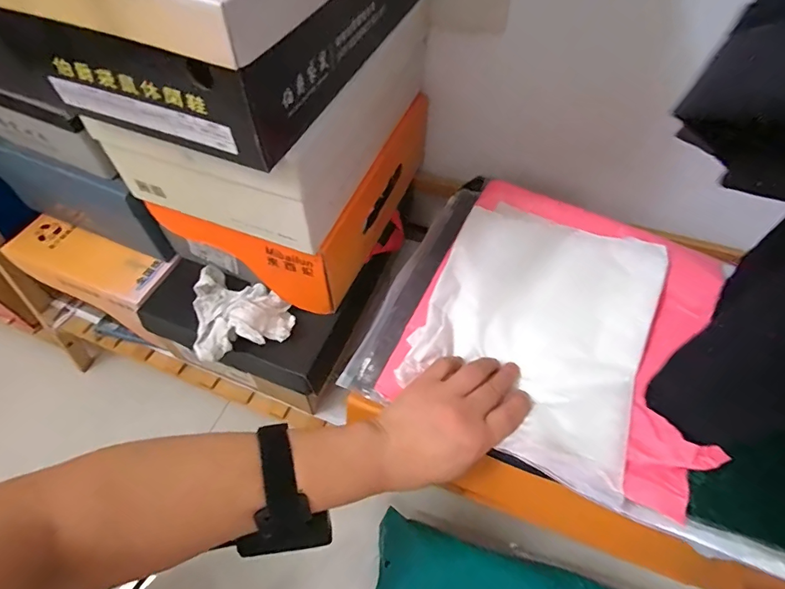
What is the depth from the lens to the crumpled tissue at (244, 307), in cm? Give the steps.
Edge pixels: (196, 317), (295, 317)
Actual span across the view ≈ 10.6 cm
Apparent span = 295 - 196 = 99 px
Focal length ≈ 440 px
Depth = focal length × actual span / apparent span = 440 × 10.6 / 99 = 47.1 cm
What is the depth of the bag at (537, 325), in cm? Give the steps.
Edge pixels: (635, 238), (567, 482)
Actual span across the view ≈ 24.0 cm
Apparent span = √((635 - 567)² + (482 - 238)²) = 253 px
Depth = focal length × actual span / apparent span = 440 × 24.0 / 253 = 41.7 cm
